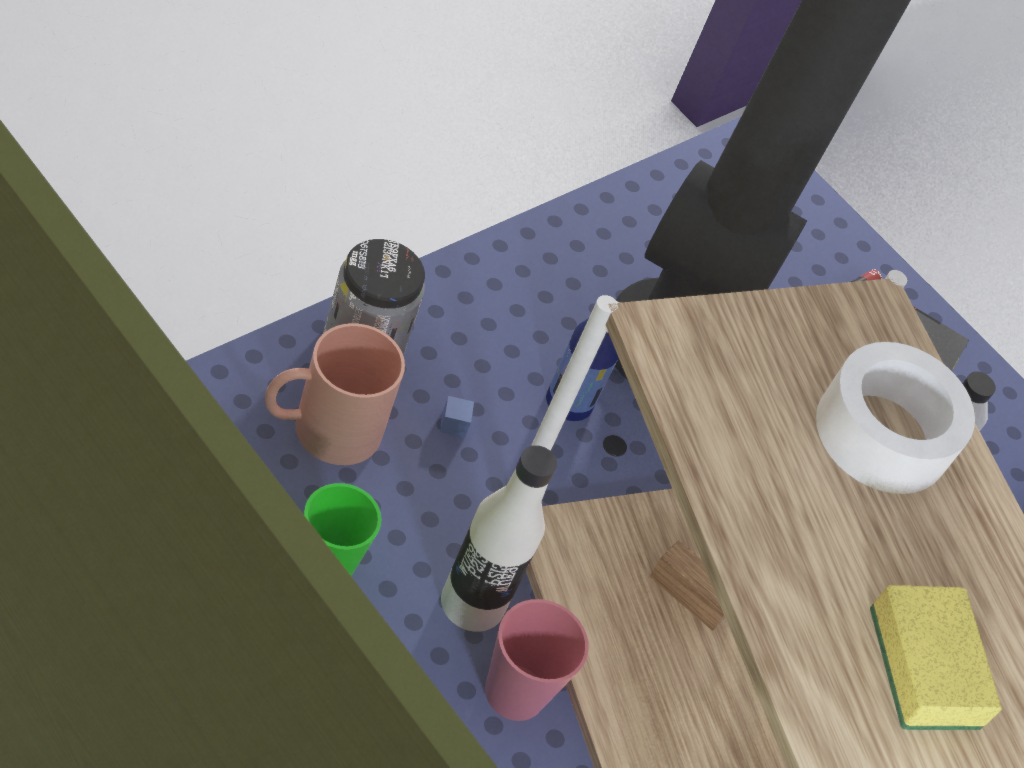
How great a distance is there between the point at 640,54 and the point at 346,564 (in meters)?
1.796

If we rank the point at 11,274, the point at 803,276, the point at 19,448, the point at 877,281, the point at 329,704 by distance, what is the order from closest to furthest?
the point at 329,704 → the point at 11,274 → the point at 19,448 → the point at 877,281 → the point at 803,276

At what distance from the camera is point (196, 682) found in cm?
105.0

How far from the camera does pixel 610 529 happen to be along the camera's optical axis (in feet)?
5.327

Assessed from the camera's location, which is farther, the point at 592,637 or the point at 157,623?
the point at 592,637

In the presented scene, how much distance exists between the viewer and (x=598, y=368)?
164.3 cm

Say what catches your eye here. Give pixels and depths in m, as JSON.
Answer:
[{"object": "coin", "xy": [614, 445], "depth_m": 1.703}, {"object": "bottle", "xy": [499, 545], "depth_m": 1.431}]

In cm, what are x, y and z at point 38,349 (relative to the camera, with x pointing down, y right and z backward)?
(-2.1, -28.5, -103.4)

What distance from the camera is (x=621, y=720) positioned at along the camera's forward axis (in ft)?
4.937

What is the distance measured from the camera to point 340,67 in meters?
2.864

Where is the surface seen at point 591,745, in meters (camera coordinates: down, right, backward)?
(0.313, 0.069, -1.489)

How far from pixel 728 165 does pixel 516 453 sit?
0.342m

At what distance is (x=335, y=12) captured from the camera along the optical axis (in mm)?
2941

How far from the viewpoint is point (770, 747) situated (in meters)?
1.526

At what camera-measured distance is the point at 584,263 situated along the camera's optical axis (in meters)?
1.843

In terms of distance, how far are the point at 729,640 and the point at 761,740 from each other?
0.100 m

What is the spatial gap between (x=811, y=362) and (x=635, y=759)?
1.247 ft

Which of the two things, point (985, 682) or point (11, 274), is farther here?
point (985, 682)
